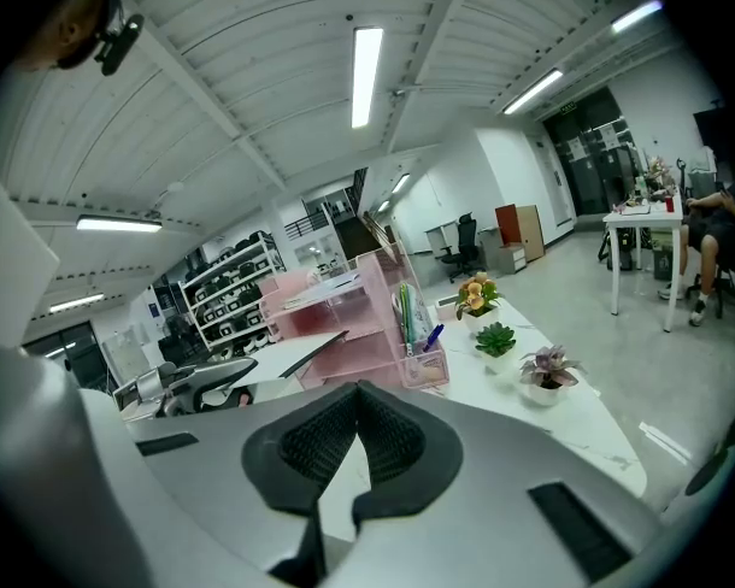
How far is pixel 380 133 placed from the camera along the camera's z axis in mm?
2466

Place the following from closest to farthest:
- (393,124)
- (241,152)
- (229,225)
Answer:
(241,152)
(393,124)
(229,225)

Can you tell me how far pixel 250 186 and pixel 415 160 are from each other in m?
3.732

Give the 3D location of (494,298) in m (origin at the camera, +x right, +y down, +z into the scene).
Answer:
(0.301, 0.011, 0.384)

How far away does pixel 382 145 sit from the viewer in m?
2.811

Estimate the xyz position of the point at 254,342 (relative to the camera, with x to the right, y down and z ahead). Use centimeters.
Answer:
(-202.6, 89.0, 290.1)

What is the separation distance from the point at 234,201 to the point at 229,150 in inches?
54.51

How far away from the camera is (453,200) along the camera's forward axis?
3.487m

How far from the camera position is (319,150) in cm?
240.7

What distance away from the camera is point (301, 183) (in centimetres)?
289.4

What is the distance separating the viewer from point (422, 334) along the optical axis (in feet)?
1.285

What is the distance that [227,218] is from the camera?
9.266 feet

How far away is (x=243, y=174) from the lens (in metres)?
2.125

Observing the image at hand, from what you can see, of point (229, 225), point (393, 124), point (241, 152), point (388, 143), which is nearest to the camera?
point (241, 152)

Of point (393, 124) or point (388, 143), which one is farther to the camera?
point (388, 143)

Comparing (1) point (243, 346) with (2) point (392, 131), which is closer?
(2) point (392, 131)

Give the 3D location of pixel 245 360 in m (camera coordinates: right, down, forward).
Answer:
(-0.156, 0.087, 0.198)

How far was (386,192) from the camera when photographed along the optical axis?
512.5cm

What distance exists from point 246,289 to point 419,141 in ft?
14.720

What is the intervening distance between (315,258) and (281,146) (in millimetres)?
5036

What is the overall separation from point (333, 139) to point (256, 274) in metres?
2.526

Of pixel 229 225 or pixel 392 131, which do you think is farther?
pixel 229 225

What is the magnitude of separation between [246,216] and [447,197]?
168.56 inches
